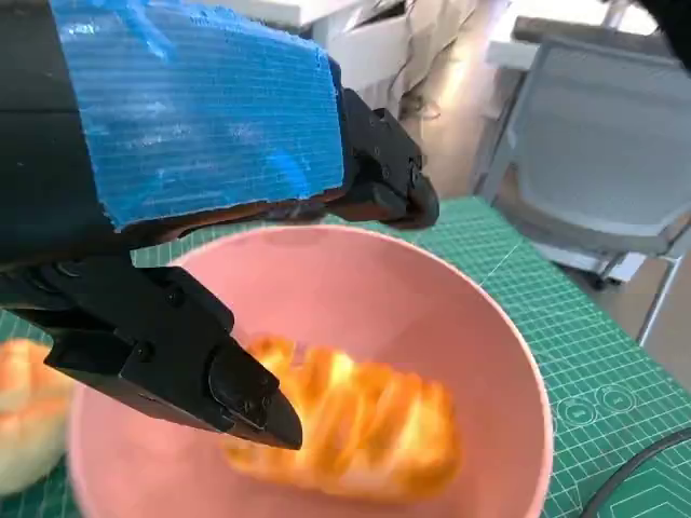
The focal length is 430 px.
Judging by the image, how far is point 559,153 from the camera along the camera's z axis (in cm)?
89.6

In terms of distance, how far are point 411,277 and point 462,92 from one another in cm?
237.6

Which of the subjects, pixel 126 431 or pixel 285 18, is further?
pixel 285 18

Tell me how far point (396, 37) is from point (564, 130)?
2.820 feet

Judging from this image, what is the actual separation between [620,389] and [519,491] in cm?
19.5

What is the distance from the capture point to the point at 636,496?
9.69 inches

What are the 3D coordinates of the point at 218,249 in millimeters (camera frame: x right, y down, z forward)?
(-68, -6, 231)

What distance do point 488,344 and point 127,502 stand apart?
0.176 meters

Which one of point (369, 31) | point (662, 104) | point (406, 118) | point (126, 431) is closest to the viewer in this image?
point (126, 431)

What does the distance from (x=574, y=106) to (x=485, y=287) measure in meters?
0.619

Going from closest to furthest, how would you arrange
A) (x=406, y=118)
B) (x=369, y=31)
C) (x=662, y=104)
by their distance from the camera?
(x=662, y=104), (x=369, y=31), (x=406, y=118)

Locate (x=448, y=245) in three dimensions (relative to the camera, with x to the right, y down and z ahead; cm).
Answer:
(10.5, -1.6, 42.4)

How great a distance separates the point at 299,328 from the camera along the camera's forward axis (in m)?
0.274

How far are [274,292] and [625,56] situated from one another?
0.787 metres

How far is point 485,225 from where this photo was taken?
1.519 feet

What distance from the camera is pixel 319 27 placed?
3.730ft

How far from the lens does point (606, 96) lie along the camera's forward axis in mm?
773

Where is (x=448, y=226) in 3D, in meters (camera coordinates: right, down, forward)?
(0.112, -0.038, 0.452)

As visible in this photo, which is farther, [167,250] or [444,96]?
[444,96]

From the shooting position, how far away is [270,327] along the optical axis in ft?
0.870

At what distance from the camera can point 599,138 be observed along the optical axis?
2.752 ft

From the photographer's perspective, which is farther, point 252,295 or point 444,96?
point 444,96

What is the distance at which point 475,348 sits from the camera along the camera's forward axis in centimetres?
23.1
